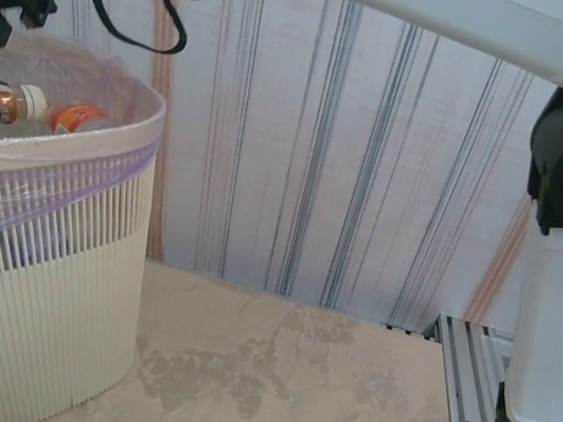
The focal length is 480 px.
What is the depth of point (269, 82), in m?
0.610
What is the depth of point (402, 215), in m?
0.678
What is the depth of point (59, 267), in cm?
36.8
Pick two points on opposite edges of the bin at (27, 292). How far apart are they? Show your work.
Physical size ~ 37.6 cm
Opposite edges: (41, 37), (41, 420)
Size in the image = 420 - 37 = 383 px
